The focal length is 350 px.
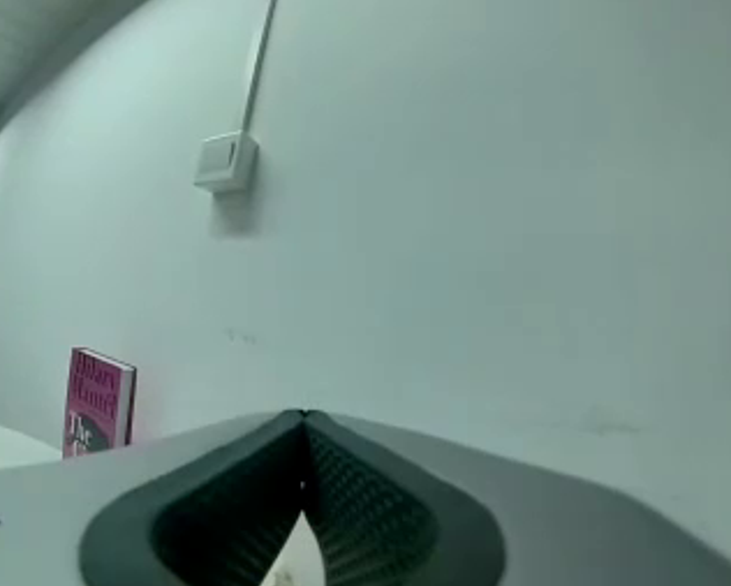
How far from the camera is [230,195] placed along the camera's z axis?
0.508 metres

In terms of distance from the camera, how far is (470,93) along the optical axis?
389mm

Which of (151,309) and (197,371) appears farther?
(151,309)

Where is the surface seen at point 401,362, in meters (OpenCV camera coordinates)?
(0.039, 0.075, 0.381)

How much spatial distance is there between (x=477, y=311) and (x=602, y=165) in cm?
20.5

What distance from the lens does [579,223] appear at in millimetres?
333

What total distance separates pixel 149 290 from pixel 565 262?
62.6cm

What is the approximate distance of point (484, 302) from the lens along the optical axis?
35.9 centimetres

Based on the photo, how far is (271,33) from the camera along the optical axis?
1.747ft

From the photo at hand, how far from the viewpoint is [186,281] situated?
51.6cm

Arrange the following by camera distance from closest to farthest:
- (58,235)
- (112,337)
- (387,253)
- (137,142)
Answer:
(387,253), (112,337), (137,142), (58,235)

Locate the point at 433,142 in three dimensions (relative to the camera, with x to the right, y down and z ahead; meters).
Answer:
(0.087, -0.180, 0.399)

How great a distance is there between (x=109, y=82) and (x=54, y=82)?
862 millimetres

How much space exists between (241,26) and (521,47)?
56.6cm

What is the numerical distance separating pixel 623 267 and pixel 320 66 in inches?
19.46

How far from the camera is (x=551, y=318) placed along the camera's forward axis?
1.096 ft

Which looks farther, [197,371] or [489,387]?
[197,371]

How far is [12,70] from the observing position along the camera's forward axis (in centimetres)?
137.5

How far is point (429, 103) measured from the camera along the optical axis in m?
0.407

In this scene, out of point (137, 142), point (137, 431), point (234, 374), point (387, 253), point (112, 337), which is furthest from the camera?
point (137, 142)

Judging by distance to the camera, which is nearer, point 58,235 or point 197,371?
point 197,371

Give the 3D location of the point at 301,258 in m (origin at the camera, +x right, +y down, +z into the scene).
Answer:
(-0.082, -0.044, 0.443)

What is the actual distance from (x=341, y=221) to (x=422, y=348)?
183mm
